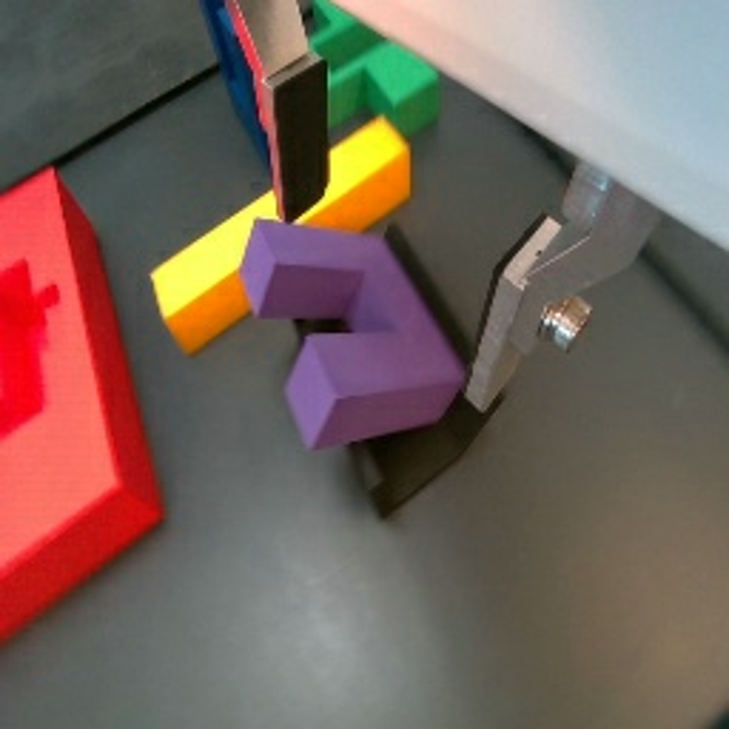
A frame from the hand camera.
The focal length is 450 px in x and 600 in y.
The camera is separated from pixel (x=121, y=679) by 25.5 centimeters.
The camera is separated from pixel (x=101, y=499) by 24.1 centimeters.
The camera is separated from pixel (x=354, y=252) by 28.0 centimeters.
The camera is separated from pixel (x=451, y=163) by 37.2 centimeters.
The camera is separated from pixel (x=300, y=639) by 25.1 centimeters.
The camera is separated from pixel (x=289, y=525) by 27.6 centimeters.
